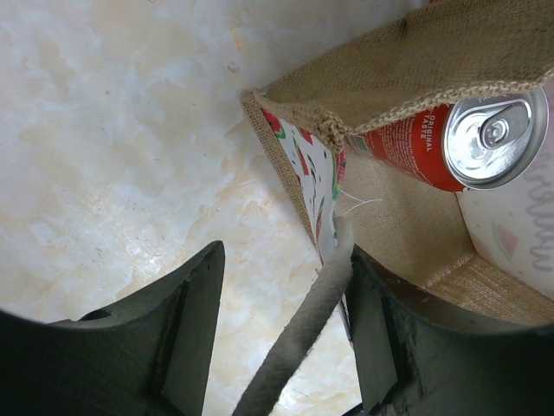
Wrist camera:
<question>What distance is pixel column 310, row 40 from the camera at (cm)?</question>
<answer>I'd say 23.0 cm.</answer>
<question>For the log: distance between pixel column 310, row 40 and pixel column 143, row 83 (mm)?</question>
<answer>roughly 115 mm</answer>
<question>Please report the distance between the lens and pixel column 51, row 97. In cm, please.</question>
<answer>Its depth is about 21.0 cm.</answer>
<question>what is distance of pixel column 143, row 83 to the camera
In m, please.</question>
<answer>It's about 0.218 m away.</answer>
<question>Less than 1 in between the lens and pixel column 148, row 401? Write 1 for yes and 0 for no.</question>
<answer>0</answer>
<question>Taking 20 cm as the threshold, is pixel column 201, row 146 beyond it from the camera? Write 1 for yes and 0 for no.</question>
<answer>1</answer>
